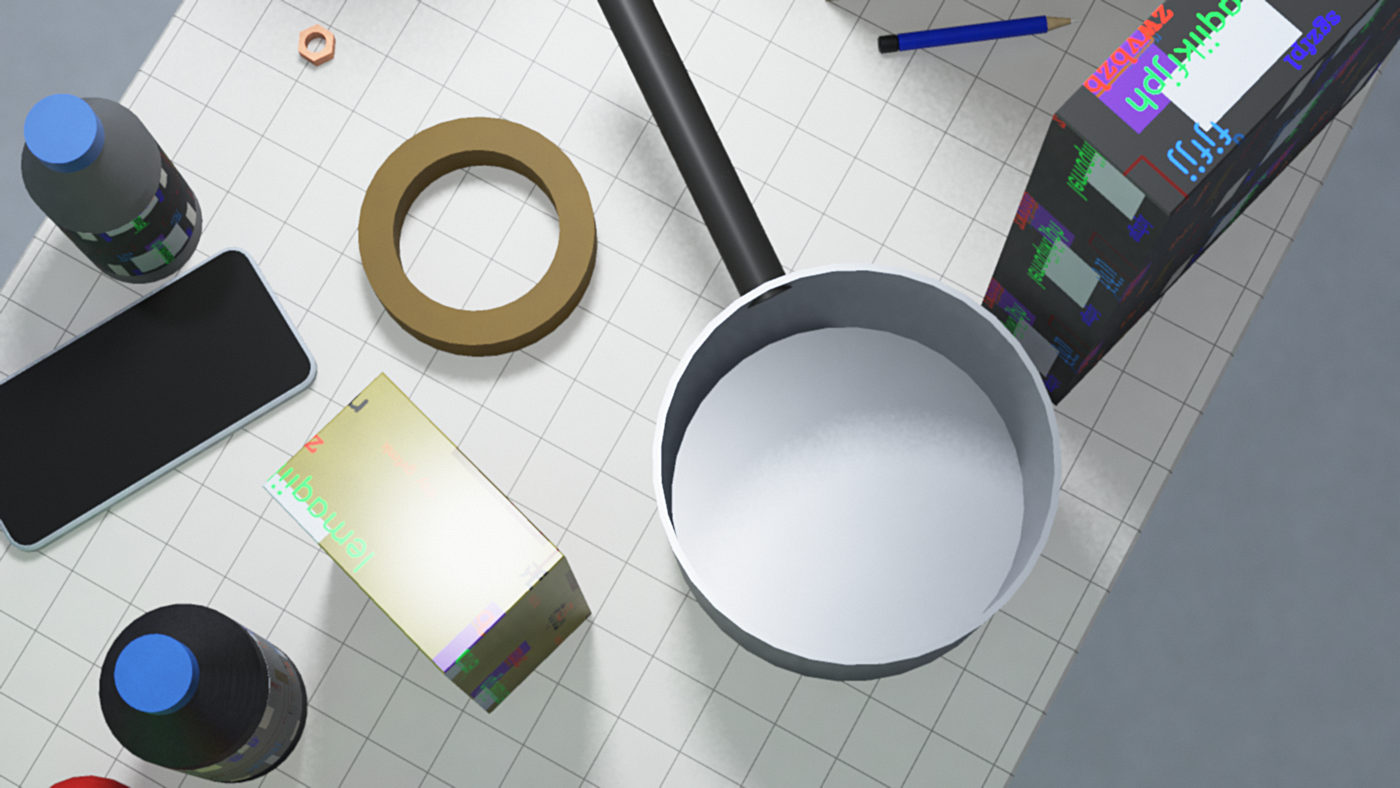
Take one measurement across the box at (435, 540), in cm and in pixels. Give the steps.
True span ≈ 6.4 cm
Opposite edges: (374, 601), (493, 484)
Apparent span = √((493 − 374)² + (601 − 484)²) = 167 px
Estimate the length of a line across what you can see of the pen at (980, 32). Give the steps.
True span ≈ 9.5 cm
Opposite edges: (878, 45), (1078, 20)
Apparent span = √((1078 − 878)² + (45 − 20)²) = 202 px
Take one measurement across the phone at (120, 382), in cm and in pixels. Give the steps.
True span ≈ 7.8 cm
Opposite edges: (88, 329), (173, 469)
Apparent span = √((173 − 88)² + (469 − 329)²) = 164 px
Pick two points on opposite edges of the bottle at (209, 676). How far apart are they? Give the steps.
True span ≈ 6.4 cm
Opposite edges: (178, 771), (229, 617)
Apparent span = √((229 − 178)² + (771 − 617)²) = 162 px
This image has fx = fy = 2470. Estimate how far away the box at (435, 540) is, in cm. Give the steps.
Depth = focal length × true span / apparent span = 2470 × 6.4 / 167 = 94.7 cm
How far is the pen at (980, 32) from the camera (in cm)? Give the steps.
Depth = focal length × true span / apparent span = 2470 × 9.5 / 202 = 116.2 cm
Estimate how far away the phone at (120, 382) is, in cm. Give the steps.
Depth = focal length × true span / apparent span = 2470 × 7.8 / 164 = 117.5 cm
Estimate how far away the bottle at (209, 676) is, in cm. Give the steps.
Depth = focal length × true span / apparent span = 2470 × 6.4 / 162 = 97.6 cm
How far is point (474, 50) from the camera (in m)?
1.167
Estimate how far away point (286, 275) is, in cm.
114.4
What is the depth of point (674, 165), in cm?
115.3
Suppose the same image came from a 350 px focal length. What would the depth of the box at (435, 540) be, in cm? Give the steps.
Depth = focal length × true span / apparent span = 350 × 6.4 / 167 = 13.4 cm
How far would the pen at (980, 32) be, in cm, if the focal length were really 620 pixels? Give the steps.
Depth = focal length × true span / apparent span = 620 × 9.5 / 202 = 29.2 cm
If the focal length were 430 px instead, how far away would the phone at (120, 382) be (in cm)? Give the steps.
Depth = focal length × true span / apparent span = 430 × 7.8 / 164 = 20.5 cm
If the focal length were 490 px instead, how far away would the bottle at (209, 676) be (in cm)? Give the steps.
Depth = focal length × true span / apparent span = 490 × 6.4 / 162 = 19.4 cm
